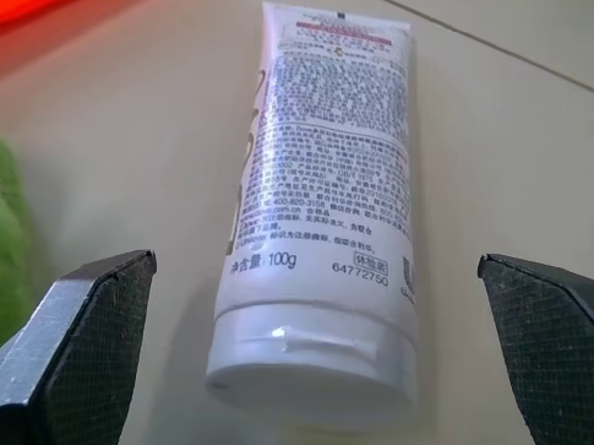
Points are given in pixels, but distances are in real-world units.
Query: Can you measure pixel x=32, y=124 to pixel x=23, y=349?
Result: ~123 mm
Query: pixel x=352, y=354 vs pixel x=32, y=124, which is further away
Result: pixel x=32, y=124
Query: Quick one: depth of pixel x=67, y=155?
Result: ~152 mm
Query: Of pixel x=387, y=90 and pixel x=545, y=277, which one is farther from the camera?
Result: pixel x=387, y=90
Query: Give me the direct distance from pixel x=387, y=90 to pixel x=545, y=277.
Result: ~97 mm
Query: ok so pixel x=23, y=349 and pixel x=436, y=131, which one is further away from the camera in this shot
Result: pixel x=436, y=131
